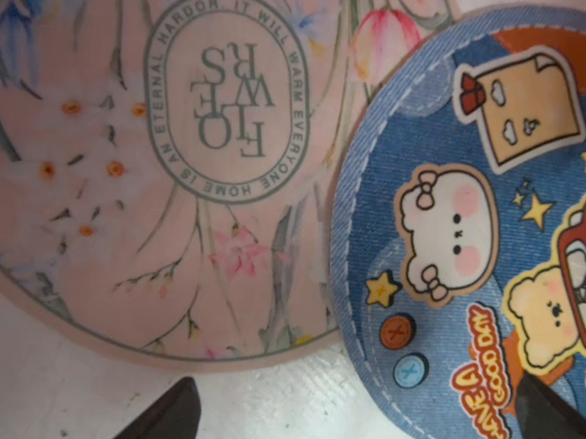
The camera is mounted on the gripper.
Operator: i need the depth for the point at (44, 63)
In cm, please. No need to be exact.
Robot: 12 centimeters
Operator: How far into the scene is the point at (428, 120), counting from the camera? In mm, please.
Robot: 112 millimeters
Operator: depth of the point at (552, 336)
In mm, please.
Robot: 122 millimeters
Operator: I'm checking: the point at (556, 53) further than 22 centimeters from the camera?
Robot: No
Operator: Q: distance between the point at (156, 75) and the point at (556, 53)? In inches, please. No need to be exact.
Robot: 6 inches
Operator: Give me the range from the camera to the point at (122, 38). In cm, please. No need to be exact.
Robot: 11 centimeters
